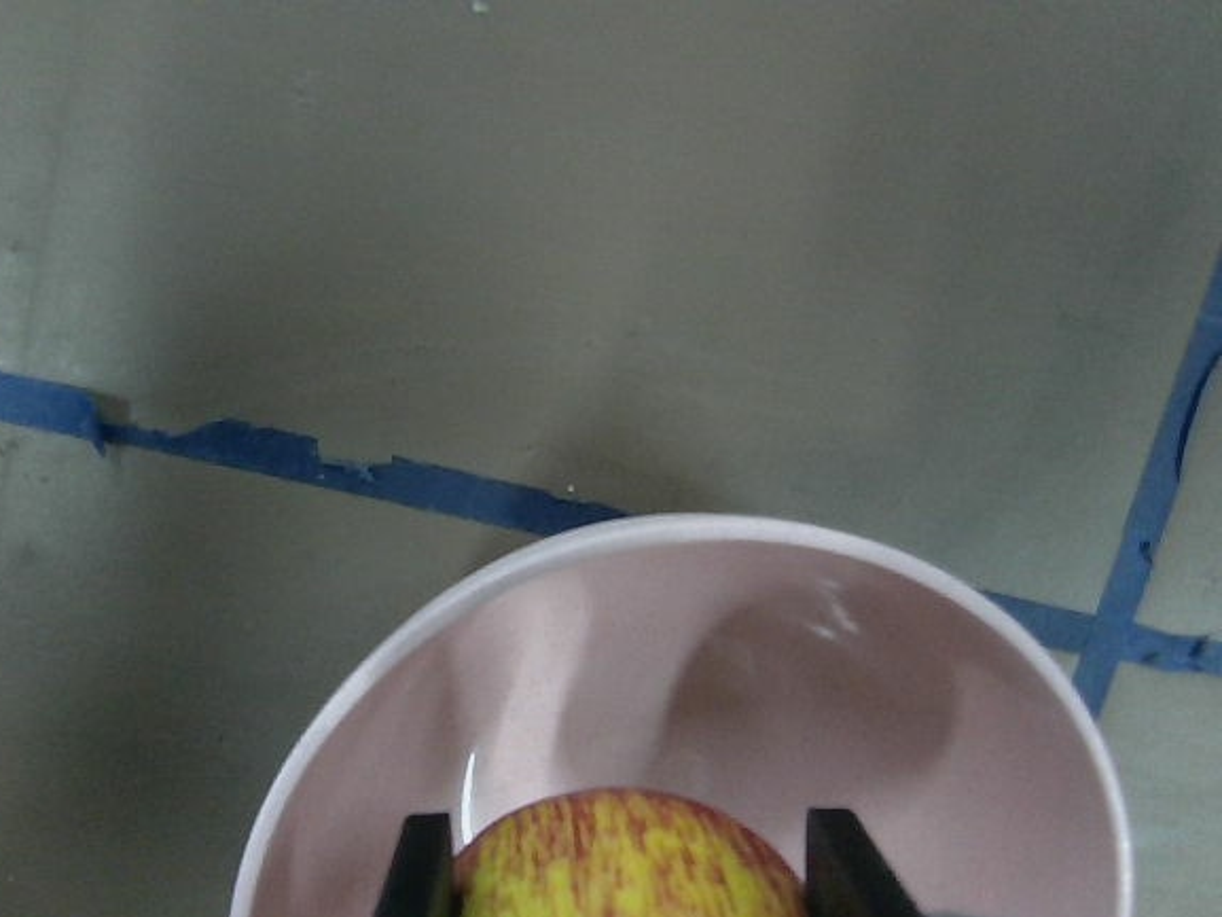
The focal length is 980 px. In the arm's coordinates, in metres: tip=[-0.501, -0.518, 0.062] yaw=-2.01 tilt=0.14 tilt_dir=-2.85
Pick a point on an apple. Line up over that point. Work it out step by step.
Apple: pixel (617, 901)
Going straight down, the gripper lands at: (580, 714)
Offset right in the image ≈ -0.006 m, after correcting for the viewing angle (in raw pixels, the point is right of the landing spot)
Offset up in the image ≈ 0.013 m, after correcting for the viewing angle (in raw pixels, the point is below the landing spot)
Image right, in the arm's axes = (cos(yaw), sin(yaw)) = (cos(-2.01), sin(-2.01)) = (-0.425, -0.905)
Image up, in the arm's axes = (-sin(yaw), cos(yaw)) = (0.905, -0.425)
Move = offset right * image right + offset up * image up = -0.006 * (-0.425, -0.905) + 0.013 * (0.905, -0.425) = (0.014, 0.000) m
Target = tip + move = (-0.501, -0.518) + (0.014, 0.000) = (-0.487, -0.518) m
Length of the move = sqrt(0.014^2 + 0.000^2) = 0.014 m
Lined up before moving (within 0.02 m)? 0.014 < 0.02, so yes
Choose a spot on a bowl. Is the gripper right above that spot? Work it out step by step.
Bowl: pixel (767, 668)
Going straight down, the gripper lands at: (580, 714)
Offset right in the image ≈ 0.041 m
Offset up in the image ≈ 0.012 m
Image right, in the arm's axes = (cos(yaw), sin(yaw)) = (cos(-2.01), sin(-2.01)) = (-0.425, -0.905)
Image up, in the arm's axes = (-sin(yaw), cos(yaw)) = (0.905, -0.425)
Move = offset right * image right + offset up * image up = 0.041 * (-0.425, -0.905) + 0.012 * (0.905, -0.425) = (-0.007, -0.042) m
Target = tip + move = (-0.501, -0.518) + (-0.007, -0.042) = (-0.508, -0.560) m
Length of the move = sqrt((-0.007)^2 + (-0.042)^2) = 0.043 m
Lined up (within 0.02 m)? 0.043 >= 0.02, so no
